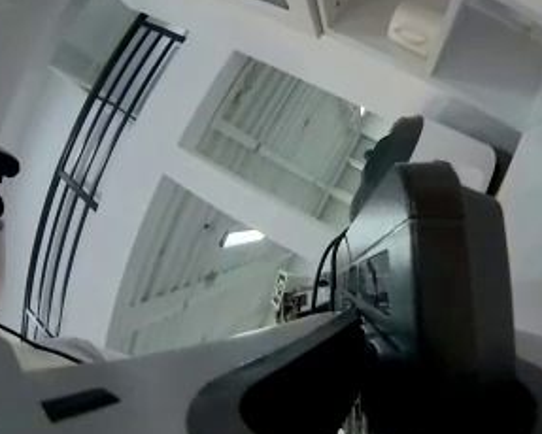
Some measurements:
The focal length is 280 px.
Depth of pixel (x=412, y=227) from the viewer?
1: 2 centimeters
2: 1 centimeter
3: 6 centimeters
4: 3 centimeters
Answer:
3
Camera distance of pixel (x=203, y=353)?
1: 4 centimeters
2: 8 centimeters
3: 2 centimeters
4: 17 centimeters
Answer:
2
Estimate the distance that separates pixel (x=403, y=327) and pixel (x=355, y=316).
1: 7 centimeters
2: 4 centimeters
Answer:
2
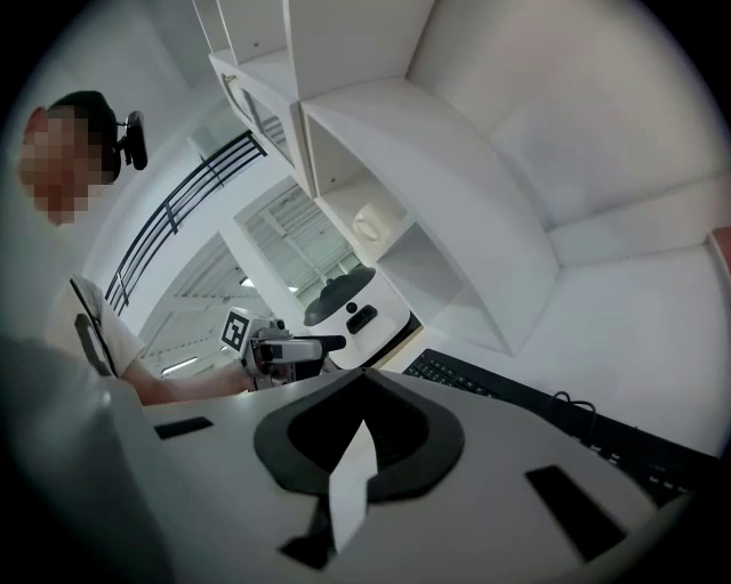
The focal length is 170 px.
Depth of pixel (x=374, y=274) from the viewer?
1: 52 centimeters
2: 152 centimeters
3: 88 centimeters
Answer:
3
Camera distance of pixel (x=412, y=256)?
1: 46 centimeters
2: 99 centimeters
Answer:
1
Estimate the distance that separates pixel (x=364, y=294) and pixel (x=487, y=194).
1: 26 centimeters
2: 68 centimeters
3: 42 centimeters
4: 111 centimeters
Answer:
2
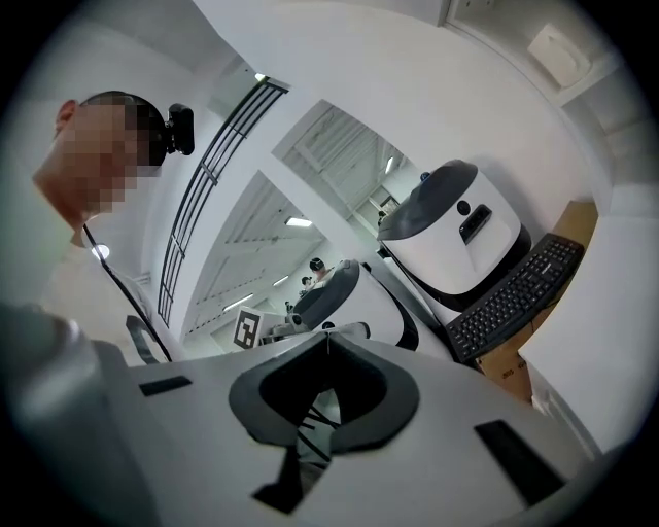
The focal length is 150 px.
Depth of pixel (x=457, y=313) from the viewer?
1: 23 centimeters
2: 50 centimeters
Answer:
2
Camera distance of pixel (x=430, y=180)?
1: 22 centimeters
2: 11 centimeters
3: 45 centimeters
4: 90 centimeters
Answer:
3
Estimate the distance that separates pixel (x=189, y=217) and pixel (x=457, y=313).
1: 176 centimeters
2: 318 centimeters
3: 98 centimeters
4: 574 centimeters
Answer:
2
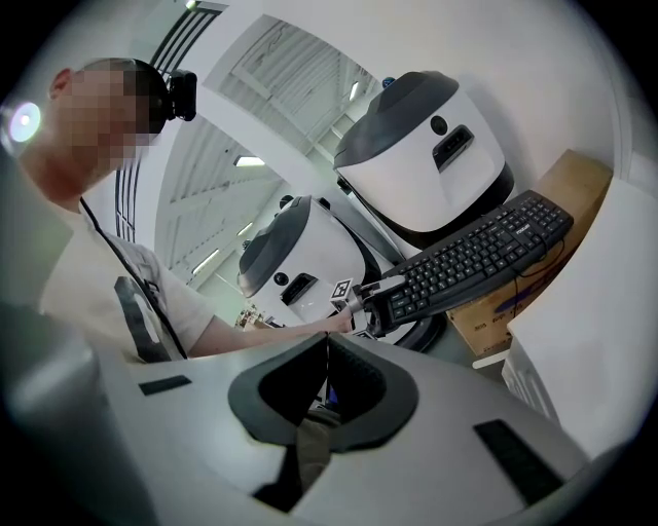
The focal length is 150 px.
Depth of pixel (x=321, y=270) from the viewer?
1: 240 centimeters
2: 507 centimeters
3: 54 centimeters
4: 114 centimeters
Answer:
3
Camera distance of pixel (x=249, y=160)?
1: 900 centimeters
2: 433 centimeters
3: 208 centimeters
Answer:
3
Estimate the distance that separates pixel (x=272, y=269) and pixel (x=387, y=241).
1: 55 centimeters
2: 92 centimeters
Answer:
2
